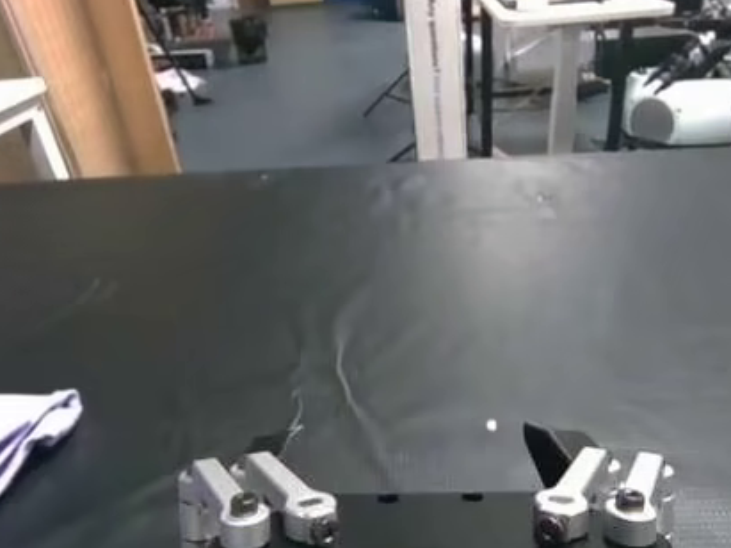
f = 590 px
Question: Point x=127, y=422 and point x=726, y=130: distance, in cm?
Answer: 282.9 cm

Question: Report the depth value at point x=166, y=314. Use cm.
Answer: 43.5 cm

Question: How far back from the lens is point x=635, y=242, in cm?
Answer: 44.2 cm

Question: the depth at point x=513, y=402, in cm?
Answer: 32.0 cm

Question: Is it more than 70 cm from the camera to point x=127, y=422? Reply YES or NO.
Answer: NO

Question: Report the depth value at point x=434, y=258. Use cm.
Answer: 45.6 cm

